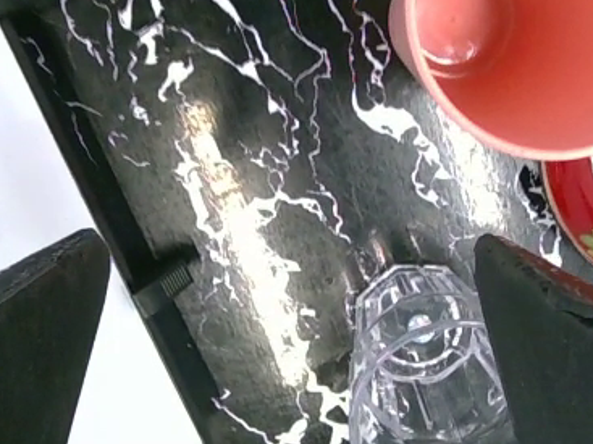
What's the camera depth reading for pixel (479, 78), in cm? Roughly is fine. approximately 29 cm
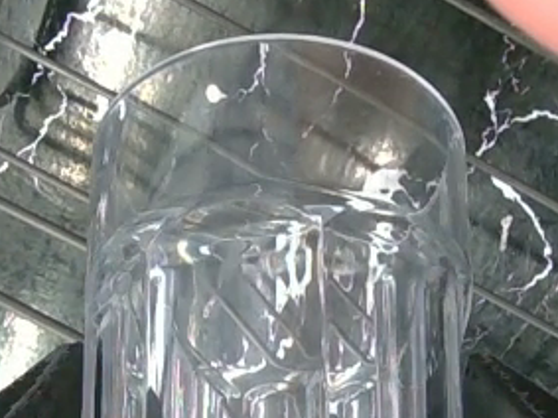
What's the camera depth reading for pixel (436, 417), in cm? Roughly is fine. approximately 12 cm
